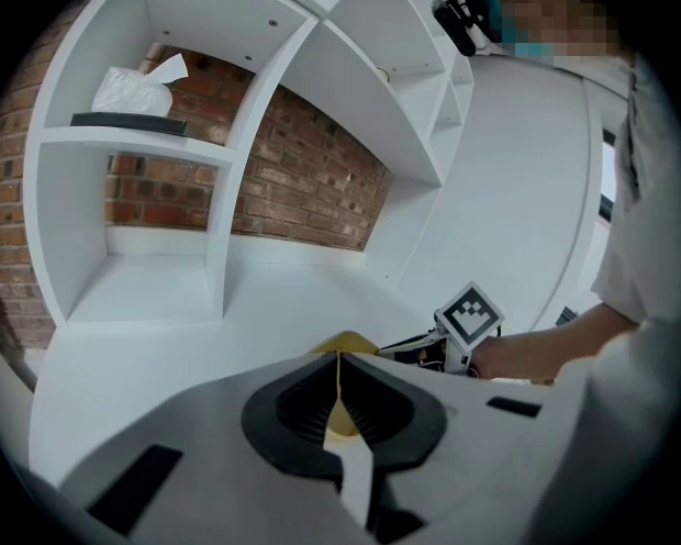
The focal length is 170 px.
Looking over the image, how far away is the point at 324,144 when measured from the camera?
51.4 cm

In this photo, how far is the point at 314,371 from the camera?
7.7 centimetres

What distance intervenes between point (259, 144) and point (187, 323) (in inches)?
19.39

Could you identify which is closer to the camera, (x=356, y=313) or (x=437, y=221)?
(x=356, y=313)

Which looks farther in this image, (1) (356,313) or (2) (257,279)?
(1) (356,313)

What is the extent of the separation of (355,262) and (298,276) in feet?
1.296

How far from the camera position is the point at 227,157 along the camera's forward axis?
147 millimetres

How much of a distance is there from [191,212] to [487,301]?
2.141 feet

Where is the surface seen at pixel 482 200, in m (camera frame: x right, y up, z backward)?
(0.559, 0.280, -0.506)

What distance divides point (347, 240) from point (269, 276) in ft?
1.735

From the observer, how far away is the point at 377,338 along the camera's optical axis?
380mm

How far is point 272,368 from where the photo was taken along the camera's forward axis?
7.6cm

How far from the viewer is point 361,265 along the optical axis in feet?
2.881

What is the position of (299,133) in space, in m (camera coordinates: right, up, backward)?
(-0.132, 0.453, -0.436)

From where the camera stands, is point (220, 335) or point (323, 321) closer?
point (220, 335)

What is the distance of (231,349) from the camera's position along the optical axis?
210 millimetres

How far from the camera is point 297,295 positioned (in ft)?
1.376

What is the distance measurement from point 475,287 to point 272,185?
57.8 cm

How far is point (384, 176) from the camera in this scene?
2.683ft

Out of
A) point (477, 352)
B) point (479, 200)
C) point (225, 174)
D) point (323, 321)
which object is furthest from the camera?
point (479, 200)

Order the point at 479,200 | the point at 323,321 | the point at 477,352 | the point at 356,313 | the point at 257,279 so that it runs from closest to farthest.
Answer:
the point at 477,352 → the point at 323,321 → the point at 257,279 → the point at 356,313 → the point at 479,200

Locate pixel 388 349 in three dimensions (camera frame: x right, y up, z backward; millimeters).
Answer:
(76, -123, -244)

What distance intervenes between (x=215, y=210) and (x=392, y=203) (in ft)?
2.430
